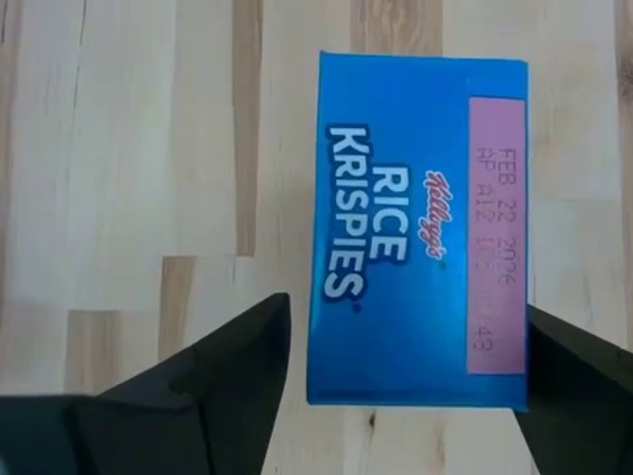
| depth to point [259, 27] | 21.8 cm |
| distance from camera to point [441, 173] | 8.3 cm |
| direct distance point [125, 342]–point [220, 272] | 5.5 cm |
| farther object (point [340, 143] | point [194, 148]) | point [194, 148] |
| depth at point [220, 272] | 20.7 cm |
